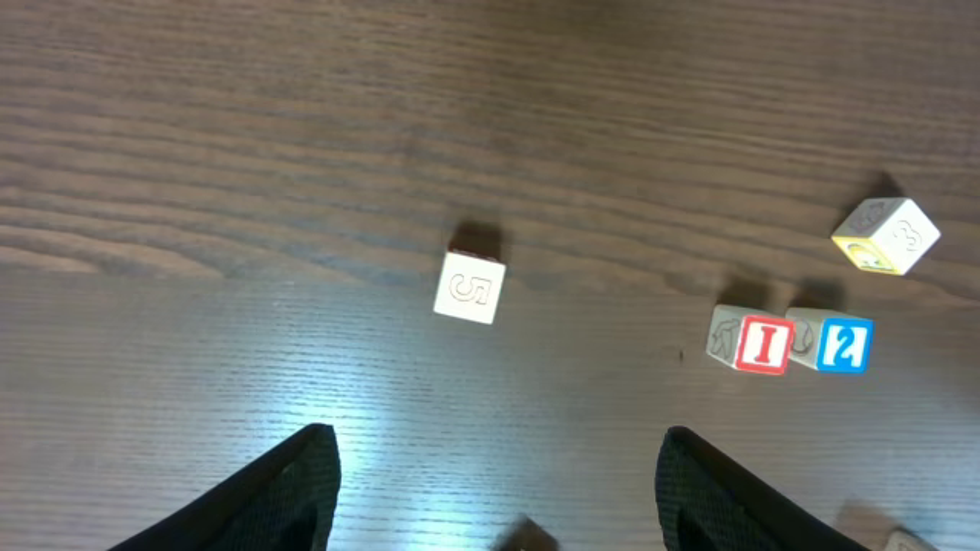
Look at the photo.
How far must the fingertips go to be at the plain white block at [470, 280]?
0.150 meters
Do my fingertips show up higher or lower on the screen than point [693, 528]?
higher
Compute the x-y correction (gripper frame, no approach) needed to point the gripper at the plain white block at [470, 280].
left: 0.011 meters; down: 0.036 meters
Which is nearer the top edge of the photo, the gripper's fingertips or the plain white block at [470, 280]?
the plain white block at [470, 280]
